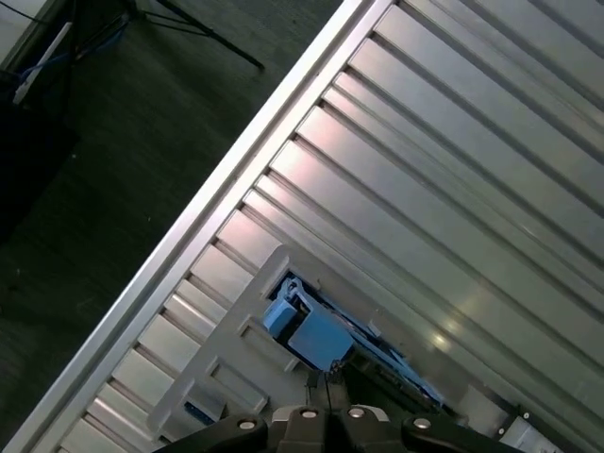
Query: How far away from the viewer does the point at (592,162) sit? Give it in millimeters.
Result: 343 millimeters
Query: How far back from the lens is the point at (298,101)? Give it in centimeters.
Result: 34.2 centimeters
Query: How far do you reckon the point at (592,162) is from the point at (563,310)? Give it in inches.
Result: 5.5 inches
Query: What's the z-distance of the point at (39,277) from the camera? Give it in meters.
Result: 1.143 meters
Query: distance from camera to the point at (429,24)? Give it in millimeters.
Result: 343 millimeters
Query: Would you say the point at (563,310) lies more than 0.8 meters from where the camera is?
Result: no
